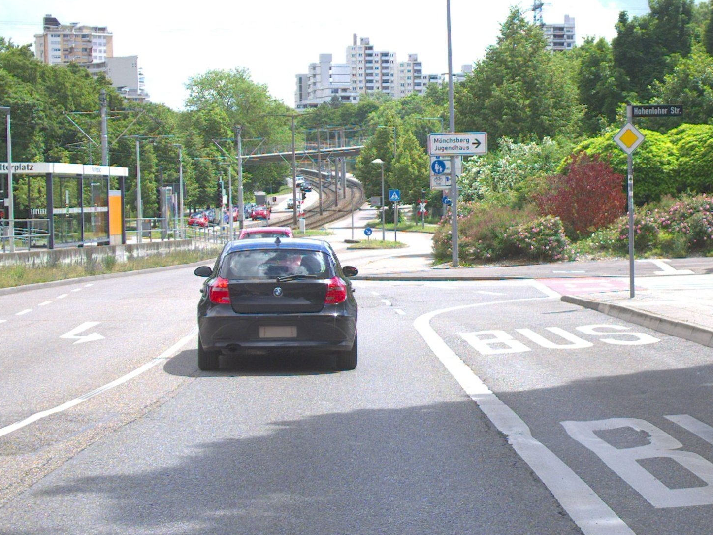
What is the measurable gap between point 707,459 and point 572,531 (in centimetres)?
247

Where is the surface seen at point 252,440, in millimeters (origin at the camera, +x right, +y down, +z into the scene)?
(-747, 1243, 12206)

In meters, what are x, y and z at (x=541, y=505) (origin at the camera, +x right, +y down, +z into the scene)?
(1.04, 1.33, 9.47)

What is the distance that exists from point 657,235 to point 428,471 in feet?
119

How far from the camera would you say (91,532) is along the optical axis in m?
8.56

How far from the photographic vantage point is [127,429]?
1292cm

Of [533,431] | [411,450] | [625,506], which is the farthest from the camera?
[533,431]

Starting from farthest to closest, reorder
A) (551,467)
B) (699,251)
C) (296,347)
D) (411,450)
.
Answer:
(699,251) → (296,347) → (411,450) → (551,467)

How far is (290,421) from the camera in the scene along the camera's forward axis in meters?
13.3

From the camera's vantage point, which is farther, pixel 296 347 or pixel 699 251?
pixel 699 251

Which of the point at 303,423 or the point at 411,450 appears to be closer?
the point at 411,450

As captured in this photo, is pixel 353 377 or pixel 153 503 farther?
pixel 353 377

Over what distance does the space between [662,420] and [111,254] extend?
142 ft

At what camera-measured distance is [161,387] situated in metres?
16.0

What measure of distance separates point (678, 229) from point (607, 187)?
7.90ft

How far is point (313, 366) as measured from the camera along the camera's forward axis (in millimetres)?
18649

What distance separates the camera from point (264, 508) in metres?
9.42

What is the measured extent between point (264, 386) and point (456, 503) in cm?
690

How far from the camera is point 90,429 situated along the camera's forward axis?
41.6 feet

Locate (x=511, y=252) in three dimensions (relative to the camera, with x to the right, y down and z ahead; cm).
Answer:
(430, -42, 4675)

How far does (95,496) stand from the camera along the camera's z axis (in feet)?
31.6

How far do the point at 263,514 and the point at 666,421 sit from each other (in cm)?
460

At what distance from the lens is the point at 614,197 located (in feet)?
158
